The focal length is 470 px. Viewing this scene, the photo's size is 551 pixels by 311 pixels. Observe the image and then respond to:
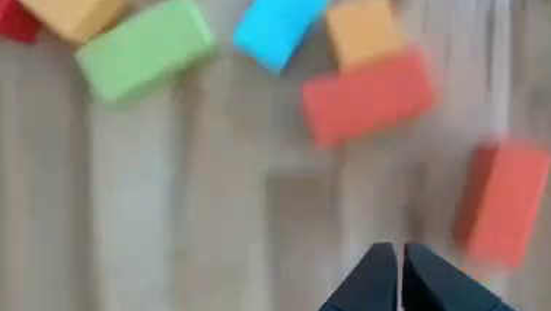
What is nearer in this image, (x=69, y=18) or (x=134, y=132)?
(x=69, y=18)

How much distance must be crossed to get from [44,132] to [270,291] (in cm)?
14.2

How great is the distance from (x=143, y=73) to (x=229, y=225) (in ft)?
0.283

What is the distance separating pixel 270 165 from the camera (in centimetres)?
25.5

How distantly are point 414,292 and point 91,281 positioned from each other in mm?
225

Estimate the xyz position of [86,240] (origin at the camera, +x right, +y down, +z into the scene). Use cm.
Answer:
(-9.7, 4.5, 26.7)

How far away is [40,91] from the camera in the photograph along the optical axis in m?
0.266

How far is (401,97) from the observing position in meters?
0.218

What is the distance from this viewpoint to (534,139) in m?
0.238

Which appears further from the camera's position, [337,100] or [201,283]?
[201,283]

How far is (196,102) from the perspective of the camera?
0.845ft

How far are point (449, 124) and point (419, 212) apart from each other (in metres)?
0.050

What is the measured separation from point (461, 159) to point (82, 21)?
0.636ft

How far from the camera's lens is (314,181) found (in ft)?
0.828

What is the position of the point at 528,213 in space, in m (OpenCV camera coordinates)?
(0.122, 0.028, 0.213)

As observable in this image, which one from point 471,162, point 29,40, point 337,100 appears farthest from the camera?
point 29,40

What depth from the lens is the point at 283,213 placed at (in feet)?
0.836

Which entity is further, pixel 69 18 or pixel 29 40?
pixel 29 40

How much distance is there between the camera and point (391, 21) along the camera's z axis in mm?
216

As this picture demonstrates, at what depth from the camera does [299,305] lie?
25.6cm

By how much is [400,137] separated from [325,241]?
68 mm

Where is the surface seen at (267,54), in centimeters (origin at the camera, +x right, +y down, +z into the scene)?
(-0.3, -4.8, 23.6)

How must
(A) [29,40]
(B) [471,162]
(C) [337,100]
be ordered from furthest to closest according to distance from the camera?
(A) [29,40], (B) [471,162], (C) [337,100]
